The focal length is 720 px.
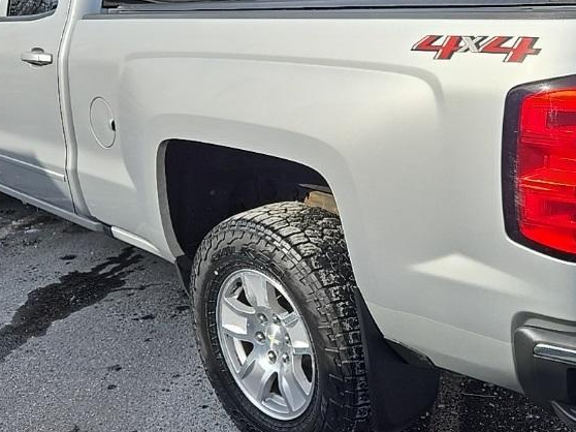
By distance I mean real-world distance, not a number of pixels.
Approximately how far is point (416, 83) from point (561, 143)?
0.40 metres

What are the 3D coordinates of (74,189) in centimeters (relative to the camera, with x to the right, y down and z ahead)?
(-96, -13, 340)

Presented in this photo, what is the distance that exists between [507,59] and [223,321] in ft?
4.89

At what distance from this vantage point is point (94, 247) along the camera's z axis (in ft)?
15.8

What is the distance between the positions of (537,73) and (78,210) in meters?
2.46

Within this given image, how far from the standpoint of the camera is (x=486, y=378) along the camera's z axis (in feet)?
6.36

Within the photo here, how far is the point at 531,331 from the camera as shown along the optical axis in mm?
1743

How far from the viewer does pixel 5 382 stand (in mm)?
3307

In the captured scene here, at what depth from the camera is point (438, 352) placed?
200 cm

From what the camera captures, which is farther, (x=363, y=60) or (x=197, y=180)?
(x=197, y=180)

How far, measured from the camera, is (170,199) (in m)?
2.92

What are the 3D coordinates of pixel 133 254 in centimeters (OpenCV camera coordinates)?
(-96, 23, 468)

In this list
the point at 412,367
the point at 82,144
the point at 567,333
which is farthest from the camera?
the point at 82,144

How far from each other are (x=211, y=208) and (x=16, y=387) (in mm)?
1143

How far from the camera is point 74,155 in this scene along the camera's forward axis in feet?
10.9

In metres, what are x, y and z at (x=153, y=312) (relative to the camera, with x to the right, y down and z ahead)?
(-0.68, 0.49, 3.85)

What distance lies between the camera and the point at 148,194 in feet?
9.55

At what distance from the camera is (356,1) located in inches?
98.3

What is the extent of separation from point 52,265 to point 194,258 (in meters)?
2.11

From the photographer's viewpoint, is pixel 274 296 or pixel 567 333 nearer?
pixel 567 333

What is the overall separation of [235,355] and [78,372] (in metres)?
0.98

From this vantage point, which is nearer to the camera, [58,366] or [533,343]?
[533,343]

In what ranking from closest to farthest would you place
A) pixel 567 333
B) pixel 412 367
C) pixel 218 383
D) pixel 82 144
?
pixel 567 333, pixel 412 367, pixel 218 383, pixel 82 144
